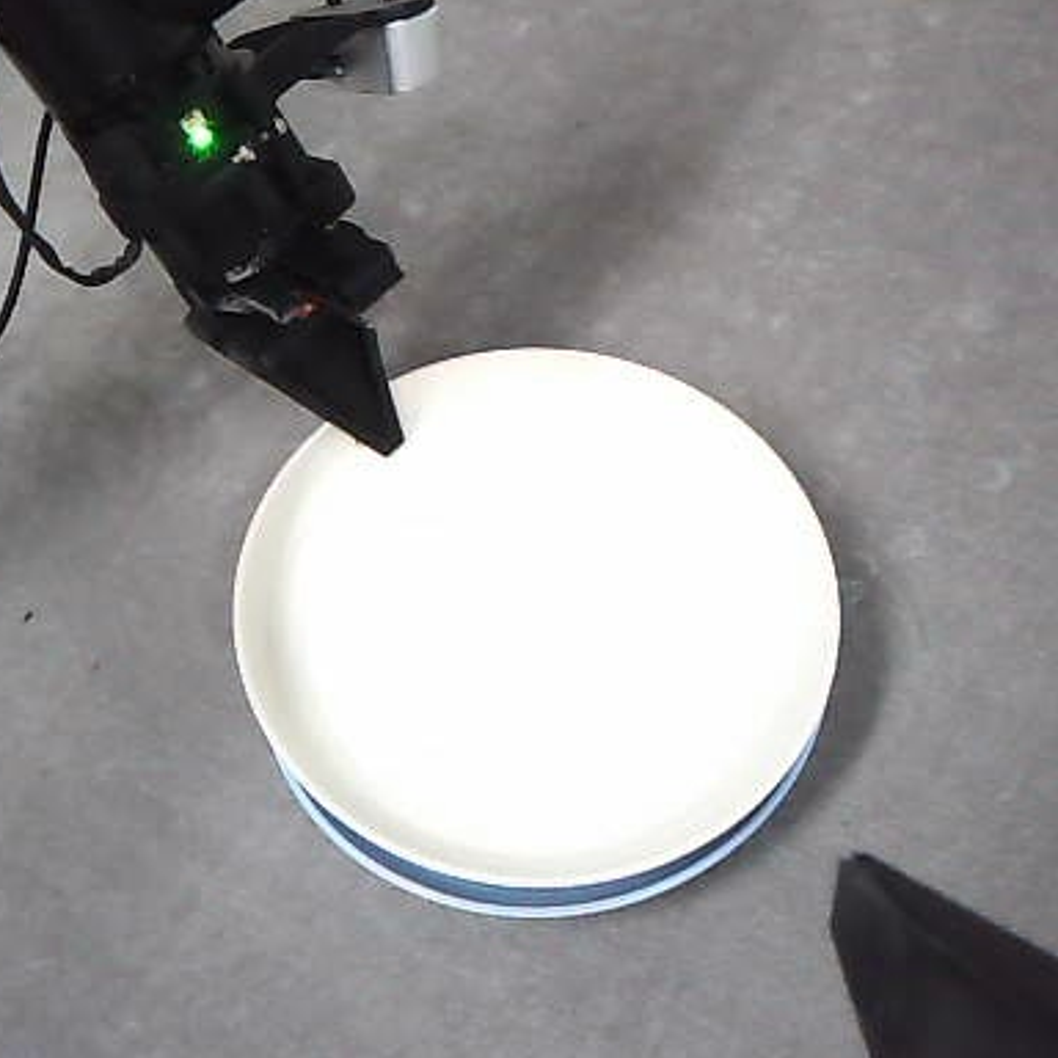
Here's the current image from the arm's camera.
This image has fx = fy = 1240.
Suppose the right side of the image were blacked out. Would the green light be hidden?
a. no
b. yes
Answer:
a. no
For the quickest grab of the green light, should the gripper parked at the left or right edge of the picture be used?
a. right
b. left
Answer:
b. left
